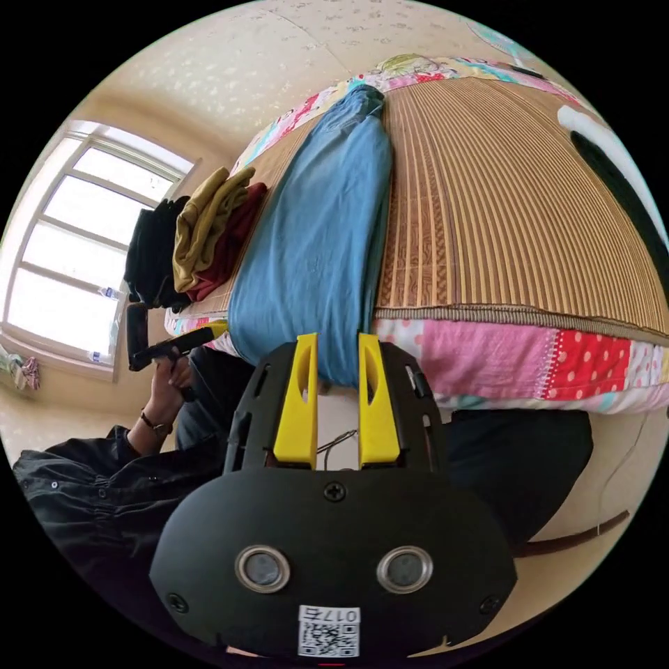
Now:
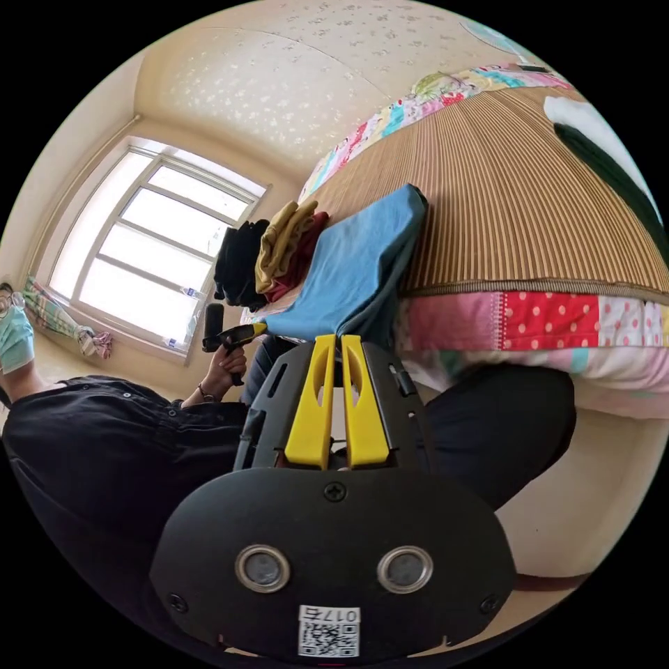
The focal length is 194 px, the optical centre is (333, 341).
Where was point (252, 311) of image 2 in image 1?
[176, 312]
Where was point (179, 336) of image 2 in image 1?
[102, 347]
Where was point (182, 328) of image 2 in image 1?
[105, 338]
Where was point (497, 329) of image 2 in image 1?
[545, 375]
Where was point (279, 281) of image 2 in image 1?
[203, 276]
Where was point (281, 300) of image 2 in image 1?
[208, 300]
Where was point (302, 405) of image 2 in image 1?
moved
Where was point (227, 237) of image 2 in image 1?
[140, 221]
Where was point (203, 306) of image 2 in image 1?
[124, 307]
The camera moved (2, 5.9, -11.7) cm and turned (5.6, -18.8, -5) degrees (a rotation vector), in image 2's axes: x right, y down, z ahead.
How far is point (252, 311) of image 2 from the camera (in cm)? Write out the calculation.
Match in image 1: (176, 312)
Lens distortion: too large to triangulate
Depth by eye: about 92.7 cm
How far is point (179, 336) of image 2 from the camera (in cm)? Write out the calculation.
Match in image 1: (102, 347)
Lens distortion: too large to triangulate
Depth by eye: about 144.5 cm
